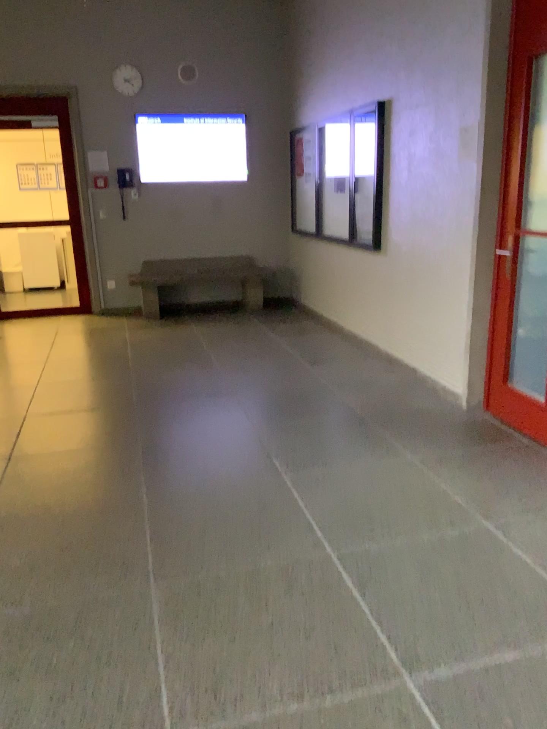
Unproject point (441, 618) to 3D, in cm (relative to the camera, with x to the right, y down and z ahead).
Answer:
(56, 86, 198)

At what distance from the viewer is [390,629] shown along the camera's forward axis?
6.38 ft

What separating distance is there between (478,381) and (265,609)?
2.16 meters

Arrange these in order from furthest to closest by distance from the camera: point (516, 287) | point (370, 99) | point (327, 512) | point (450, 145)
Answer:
1. point (370, 99)
2. point (450, 145)
3. point (516, 287)
4. point (327, 512)

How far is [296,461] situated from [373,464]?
1.30 feet

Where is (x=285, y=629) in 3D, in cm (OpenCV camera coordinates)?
(4, 89, 196)

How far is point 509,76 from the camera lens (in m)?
3.16

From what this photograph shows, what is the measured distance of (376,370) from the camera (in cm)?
464

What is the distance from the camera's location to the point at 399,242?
4.57m

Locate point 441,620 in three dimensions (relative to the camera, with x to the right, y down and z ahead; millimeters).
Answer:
(553, 863, 1972)

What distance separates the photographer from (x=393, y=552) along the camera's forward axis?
7.68 feet

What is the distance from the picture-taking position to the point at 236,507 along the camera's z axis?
2.72 meters

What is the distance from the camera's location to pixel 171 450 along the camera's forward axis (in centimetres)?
333

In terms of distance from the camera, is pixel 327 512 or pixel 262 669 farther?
pixel 327 512

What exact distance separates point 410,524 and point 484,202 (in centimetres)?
194

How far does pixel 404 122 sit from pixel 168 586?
353cm

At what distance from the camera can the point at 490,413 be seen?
143 inches

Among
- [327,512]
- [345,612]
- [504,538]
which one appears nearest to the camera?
[345,612]

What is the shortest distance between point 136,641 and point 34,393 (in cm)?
277

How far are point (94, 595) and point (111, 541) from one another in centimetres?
34

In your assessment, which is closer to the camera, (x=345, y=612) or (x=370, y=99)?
(x=345, y=612)

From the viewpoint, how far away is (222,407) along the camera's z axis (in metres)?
3.95
